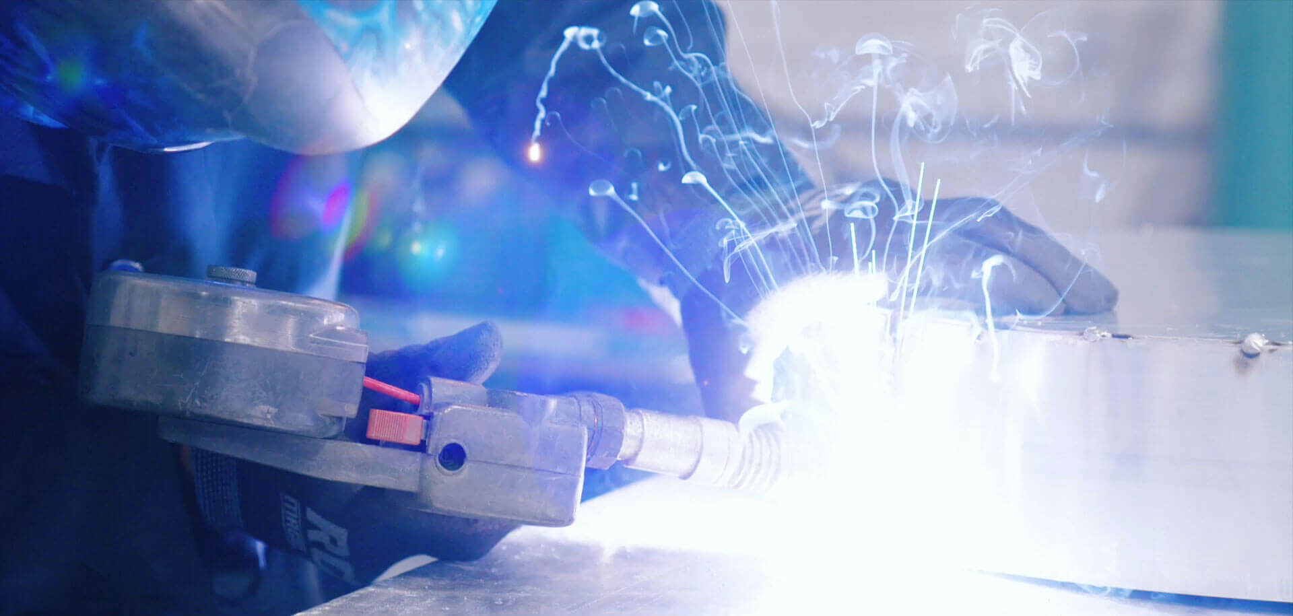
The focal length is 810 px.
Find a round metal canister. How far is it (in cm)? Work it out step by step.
Position in the image: (223, 350)
Opposite edges: (85, 332), (362, 371)
Size in pixels = √((362 - 85)² + (371 - 332)²) = 280 px
True size ≈ 11.8 cm
Depth = focal length · true size / size in pixels = 810 · 11.8 / 280 = 34.1 cm
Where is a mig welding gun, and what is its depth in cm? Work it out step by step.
Position in the image: (406, 452)
Opposite edges: (85, 338), (768, 483)
Size in pixels = √((768 - 85)² + (483 - 338)²) = 698 px
True size ≈ 31.5 cm
Depth = focal length · true size / size in pixels = 810 · 31.5 / 698 = 36.6 cm
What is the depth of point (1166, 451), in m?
0.460
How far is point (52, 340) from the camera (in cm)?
43.0
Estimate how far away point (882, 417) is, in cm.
49.0
